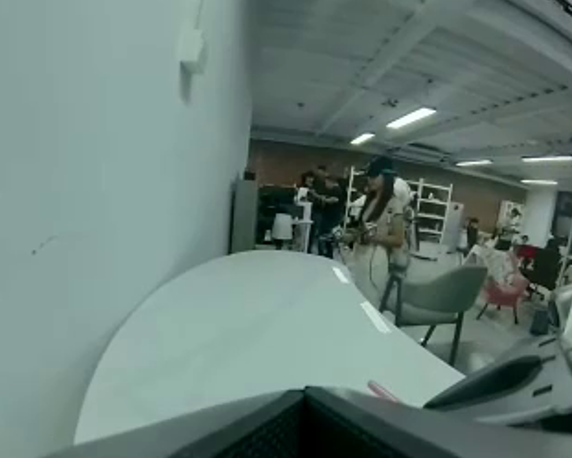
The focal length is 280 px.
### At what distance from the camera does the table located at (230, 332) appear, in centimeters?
Looks like 47.3 centimeters.

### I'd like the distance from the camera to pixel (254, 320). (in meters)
It's roughly 0.527 meters from the lens.

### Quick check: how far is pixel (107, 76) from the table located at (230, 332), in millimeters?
457 millimeters or so.

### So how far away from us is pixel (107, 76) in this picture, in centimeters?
It's about 34.6 centimeters away.

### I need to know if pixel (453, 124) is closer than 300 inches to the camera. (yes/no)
Yes.

